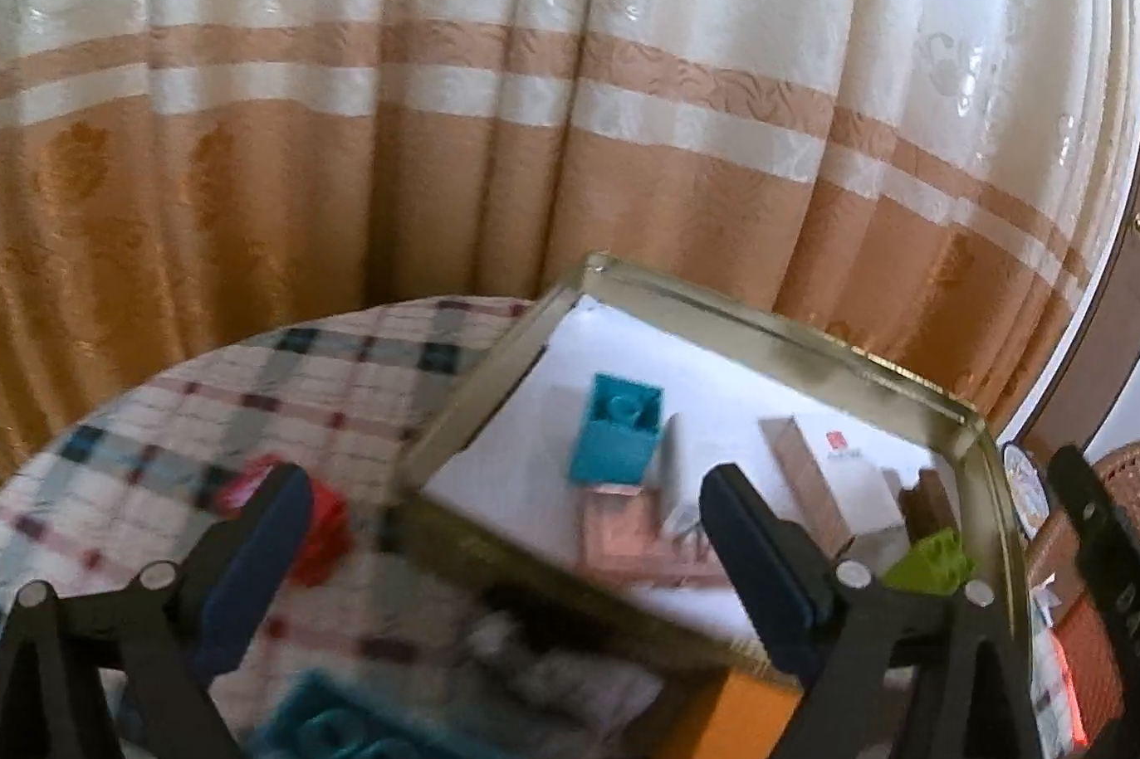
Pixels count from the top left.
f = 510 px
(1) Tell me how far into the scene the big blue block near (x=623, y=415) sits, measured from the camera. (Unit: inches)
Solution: 8.2 in
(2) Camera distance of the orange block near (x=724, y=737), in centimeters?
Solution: 10.1 cm
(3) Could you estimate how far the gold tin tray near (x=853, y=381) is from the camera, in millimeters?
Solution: 255 mm
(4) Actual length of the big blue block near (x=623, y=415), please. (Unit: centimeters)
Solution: 4.5 cm
